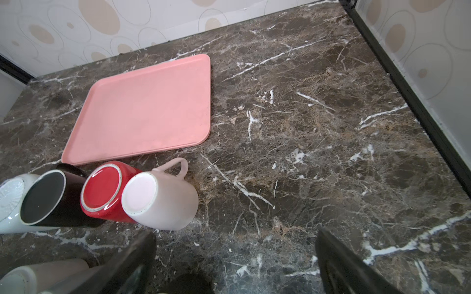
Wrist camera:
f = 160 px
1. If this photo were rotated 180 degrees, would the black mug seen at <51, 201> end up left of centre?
no
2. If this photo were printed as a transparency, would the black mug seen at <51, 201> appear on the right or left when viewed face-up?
left
